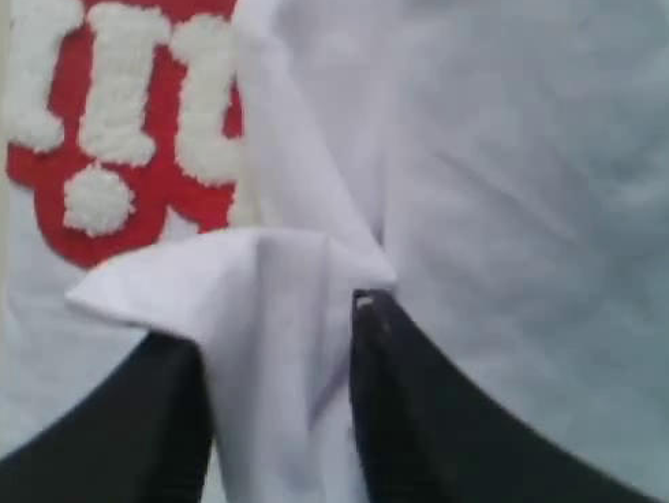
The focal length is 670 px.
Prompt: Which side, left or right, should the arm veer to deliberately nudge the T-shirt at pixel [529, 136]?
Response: Right

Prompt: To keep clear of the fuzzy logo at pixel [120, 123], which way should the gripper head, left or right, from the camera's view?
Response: Right

